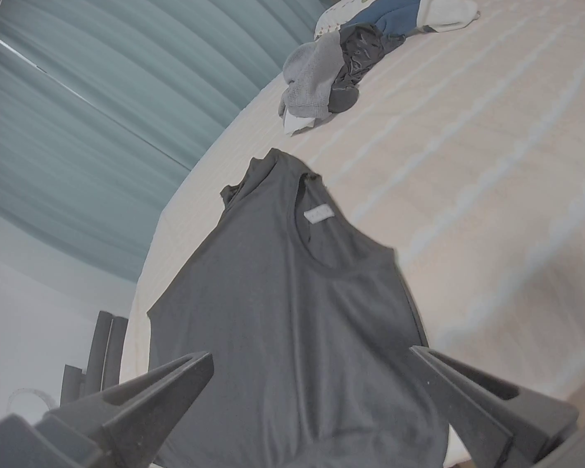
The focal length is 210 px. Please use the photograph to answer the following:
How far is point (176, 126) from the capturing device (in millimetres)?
1368

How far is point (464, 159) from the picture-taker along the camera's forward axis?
0.167 meters

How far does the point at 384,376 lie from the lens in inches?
5.05

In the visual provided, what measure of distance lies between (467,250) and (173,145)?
1.801m

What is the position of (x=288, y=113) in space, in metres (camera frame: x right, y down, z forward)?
(-0.011, -0.254, 0.420)

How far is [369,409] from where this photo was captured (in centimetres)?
12.2

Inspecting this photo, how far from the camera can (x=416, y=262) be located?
0.532 ft

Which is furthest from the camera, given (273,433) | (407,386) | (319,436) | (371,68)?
(371,68)

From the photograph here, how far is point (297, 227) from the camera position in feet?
0.899

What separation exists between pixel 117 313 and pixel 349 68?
2.785 metres

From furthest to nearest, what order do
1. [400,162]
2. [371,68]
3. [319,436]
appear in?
[371,68] → [400,162] → [319,436]

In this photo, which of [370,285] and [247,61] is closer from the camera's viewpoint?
[370,285]

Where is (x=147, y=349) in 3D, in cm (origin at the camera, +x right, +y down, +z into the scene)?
(-42.8, 32.7, 50.5)

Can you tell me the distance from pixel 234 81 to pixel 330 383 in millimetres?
1678

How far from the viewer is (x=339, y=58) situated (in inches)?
13.55

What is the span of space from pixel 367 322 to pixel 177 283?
1.620 ft

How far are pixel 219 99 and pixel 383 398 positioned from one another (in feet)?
5.598

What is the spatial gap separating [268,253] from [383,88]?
0.338 metres

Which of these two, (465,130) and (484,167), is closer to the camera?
(484,167)

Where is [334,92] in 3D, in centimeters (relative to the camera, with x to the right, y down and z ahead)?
(7.3, -25.4, 34.1)

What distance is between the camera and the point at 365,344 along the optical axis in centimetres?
15.1

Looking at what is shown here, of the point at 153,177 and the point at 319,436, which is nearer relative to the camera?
the point at 319,436

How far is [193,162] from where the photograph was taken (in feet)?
5.121
